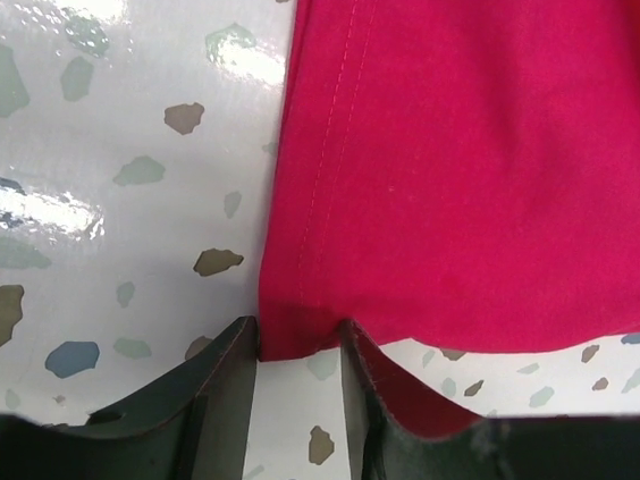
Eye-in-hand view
Find the depth of the spot at pixel (245, 211).
139 millimeters.

Is the separation between the spot at pixel (285, 478) and the camera under 100 millimeters?
Nope.

In this image, is the spot at pixel (429, 300) over 120 millimeters away from the camera?
Yep.

What depth would a depth sensor at the camera report for the spot at pixel (149, 3)?
115 millimeters.

Tell me how far into the scene the spot at pixel (582, 47) sits, measured from the camera.
154 millimeters.

Give me the range from the camera to the spot at pixel (407, 123).
144 millimeters.

